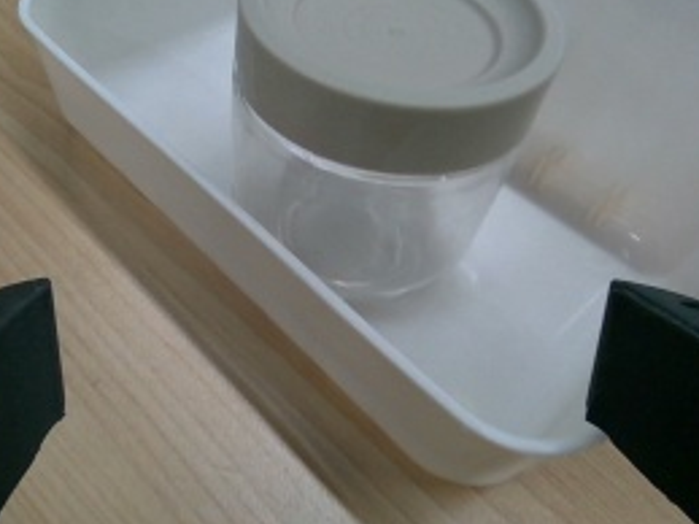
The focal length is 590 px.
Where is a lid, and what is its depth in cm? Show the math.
Pixel: (400, 39)
Edges: (236, 53), (557, 66)
Size in pixels = √((557 - 236)² + (66 - 53)²) = 321 px
True size ≈ 7.3 cm
Depth = focal length · true size / size in pixels = 590 · 7.3 / 321 = 13.4 cm
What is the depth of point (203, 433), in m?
0.17
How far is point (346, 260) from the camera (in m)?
0.17
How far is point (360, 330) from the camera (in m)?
0.13
